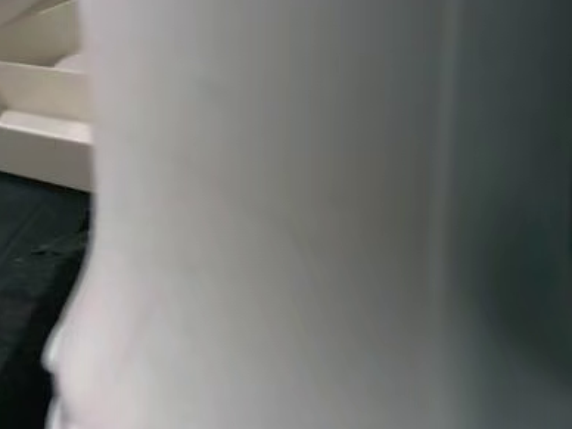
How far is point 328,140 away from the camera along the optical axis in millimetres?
55

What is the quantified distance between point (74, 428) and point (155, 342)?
1.3cm

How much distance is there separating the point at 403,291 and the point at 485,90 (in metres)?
0.020

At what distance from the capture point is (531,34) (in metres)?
0.055

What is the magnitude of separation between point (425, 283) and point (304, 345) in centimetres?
1.3

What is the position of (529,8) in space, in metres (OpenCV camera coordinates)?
(0.023, -0.019, 0.054)

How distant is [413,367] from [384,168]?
1.9 cm

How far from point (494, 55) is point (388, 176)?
15mm

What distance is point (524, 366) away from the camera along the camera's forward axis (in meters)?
0.062

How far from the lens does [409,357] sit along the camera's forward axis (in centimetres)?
5.8

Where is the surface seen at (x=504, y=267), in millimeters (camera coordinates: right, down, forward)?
(23, 5, 62)

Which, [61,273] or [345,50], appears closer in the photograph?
[345,50]

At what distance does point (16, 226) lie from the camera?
0.976 feet

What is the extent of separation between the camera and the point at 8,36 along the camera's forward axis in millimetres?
387

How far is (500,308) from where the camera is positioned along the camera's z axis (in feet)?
0.202

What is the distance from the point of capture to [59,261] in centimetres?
7.8

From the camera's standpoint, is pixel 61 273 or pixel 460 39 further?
pixel 61 273

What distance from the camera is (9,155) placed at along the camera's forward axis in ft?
1.055

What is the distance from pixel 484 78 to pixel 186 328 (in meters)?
0.038

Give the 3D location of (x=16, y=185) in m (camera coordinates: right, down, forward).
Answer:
(-0.143, -0.016, 0.323)
